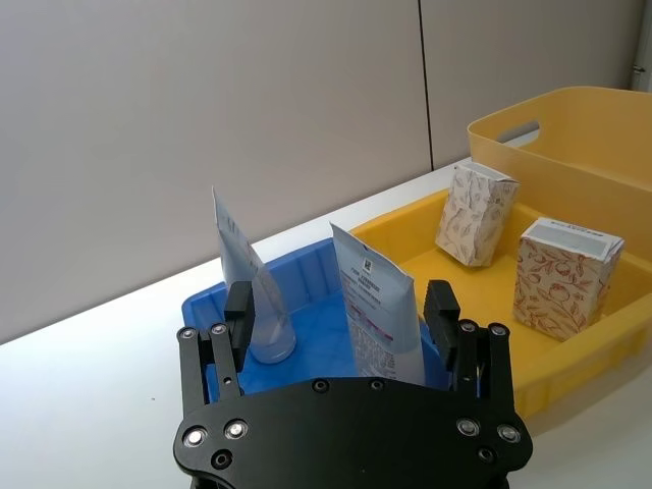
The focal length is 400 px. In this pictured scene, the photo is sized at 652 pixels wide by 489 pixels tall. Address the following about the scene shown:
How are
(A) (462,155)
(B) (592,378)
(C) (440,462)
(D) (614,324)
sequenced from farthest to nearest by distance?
(A) (462,155), (B) (592,378), (D) (614,324), (C) (440,462)

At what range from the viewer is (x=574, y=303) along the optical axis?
12.30 inches

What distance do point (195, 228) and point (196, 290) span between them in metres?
0.079

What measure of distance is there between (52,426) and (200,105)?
345 millimetres

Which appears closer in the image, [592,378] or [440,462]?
[440,462]

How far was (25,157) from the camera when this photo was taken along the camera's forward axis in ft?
1.284

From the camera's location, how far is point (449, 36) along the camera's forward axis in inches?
21.07

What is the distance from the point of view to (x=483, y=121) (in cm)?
48.9

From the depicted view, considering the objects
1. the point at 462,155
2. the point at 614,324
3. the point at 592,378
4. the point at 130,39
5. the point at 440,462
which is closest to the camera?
the point at 440,462

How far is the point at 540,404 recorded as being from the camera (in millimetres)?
286

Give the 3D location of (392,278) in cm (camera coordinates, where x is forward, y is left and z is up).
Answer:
(21.6, -3.6, -1.8)

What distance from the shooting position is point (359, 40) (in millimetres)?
483

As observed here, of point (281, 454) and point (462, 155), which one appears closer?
point (281, 454)

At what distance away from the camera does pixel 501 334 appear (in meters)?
0.152

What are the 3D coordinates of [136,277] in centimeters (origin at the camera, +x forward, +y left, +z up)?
(50.4, 23.9, -4.0)

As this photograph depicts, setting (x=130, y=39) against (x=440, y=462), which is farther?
(x=130, y=39)

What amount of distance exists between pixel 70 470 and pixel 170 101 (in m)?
0.353

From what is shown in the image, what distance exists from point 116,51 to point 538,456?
0.493m

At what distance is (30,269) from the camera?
0.442m

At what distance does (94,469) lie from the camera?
320mm

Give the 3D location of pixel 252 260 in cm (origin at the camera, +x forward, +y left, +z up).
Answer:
(30.7, 5.6, -1.1)

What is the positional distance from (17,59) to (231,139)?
206mm

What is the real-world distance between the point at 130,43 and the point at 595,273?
0.450m
